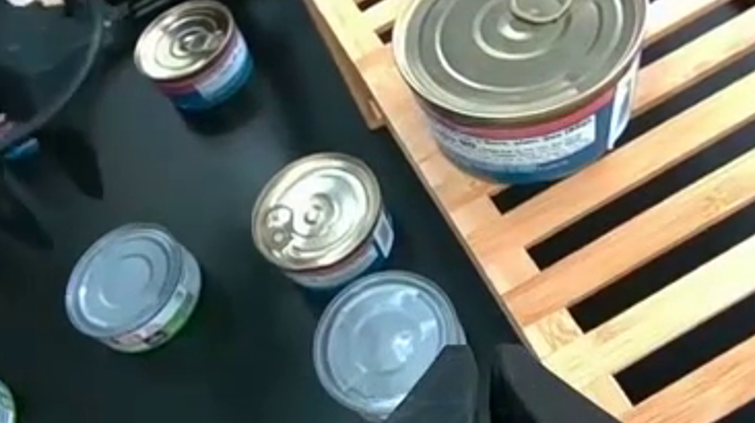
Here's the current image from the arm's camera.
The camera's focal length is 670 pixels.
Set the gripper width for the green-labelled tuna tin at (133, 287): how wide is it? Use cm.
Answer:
Approximately 8.2 centimeters
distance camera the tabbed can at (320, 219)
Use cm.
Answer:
Approximately 42.7 centimeters
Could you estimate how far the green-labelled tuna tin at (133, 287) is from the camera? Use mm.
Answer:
Approximately 447 millimeters
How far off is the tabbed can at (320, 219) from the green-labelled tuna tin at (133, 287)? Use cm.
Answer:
Approximately 13.8 centimeters
